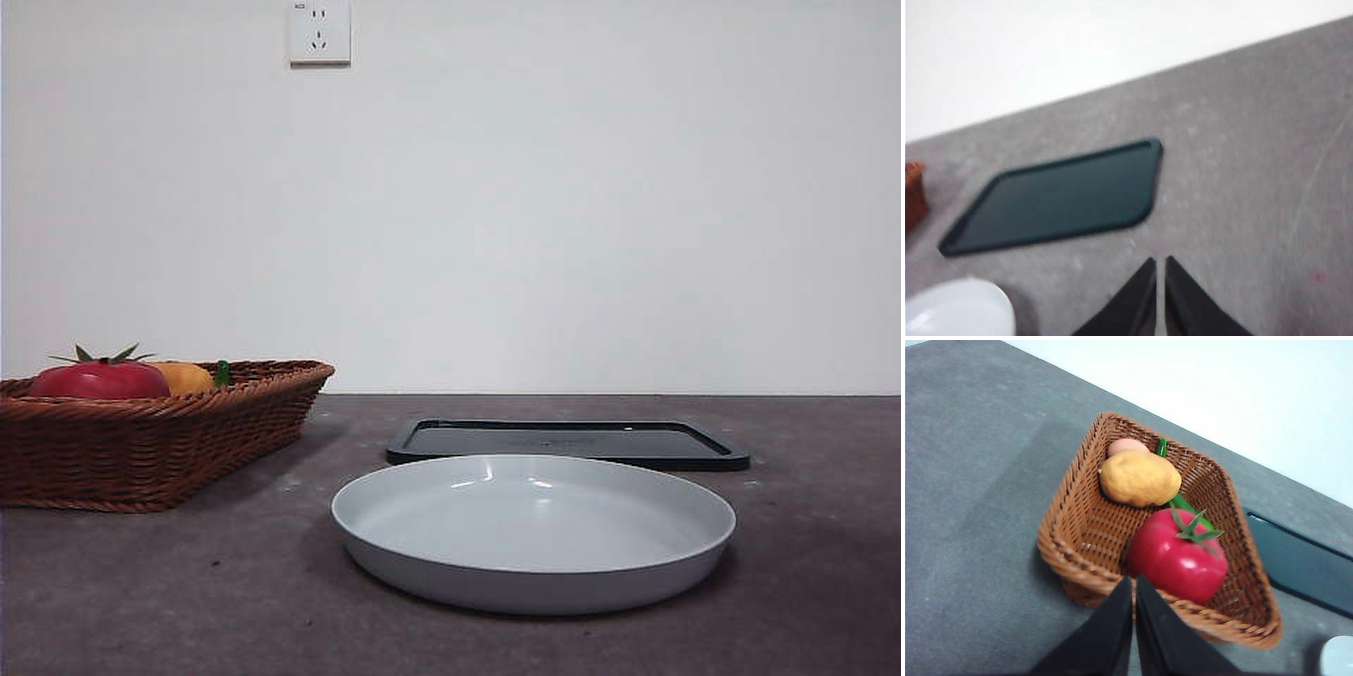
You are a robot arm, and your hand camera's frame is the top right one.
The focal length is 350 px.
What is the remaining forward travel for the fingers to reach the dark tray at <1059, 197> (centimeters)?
Roughly 29 cm ahead of the tips.
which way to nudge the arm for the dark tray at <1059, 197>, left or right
The dark tray at <1059, 197>? left.
